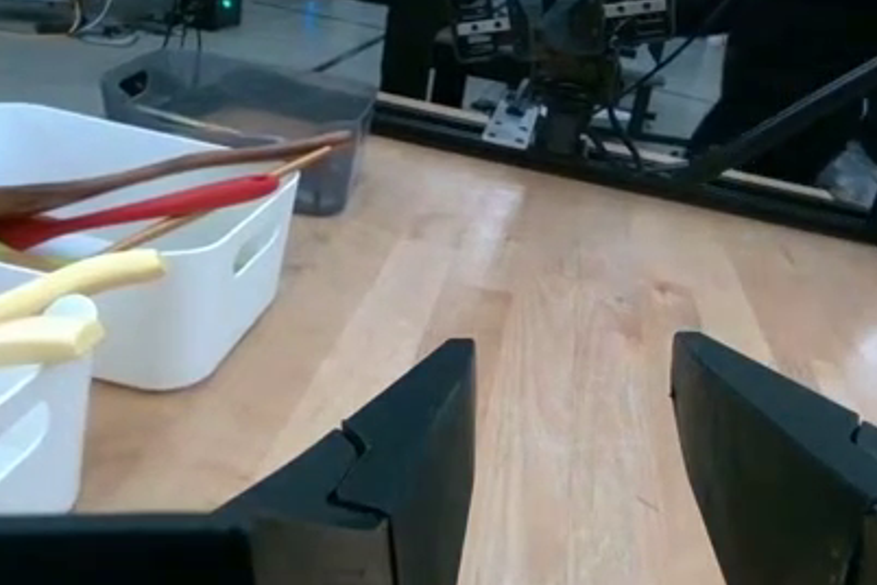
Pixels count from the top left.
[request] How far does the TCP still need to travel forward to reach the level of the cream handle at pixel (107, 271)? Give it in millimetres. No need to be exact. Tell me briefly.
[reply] 155 millimeters in the pointing direction.
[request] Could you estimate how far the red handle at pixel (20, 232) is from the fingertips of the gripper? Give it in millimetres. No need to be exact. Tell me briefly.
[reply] Something like 382 millimeters.
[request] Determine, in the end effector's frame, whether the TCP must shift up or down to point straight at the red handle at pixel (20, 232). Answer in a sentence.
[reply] You'd move down.
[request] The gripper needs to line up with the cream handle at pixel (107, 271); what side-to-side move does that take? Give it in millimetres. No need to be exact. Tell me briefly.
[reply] Close to 164 millimeters to the left.
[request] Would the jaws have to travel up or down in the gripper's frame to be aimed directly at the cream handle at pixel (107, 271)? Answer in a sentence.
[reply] The gripper should go down.
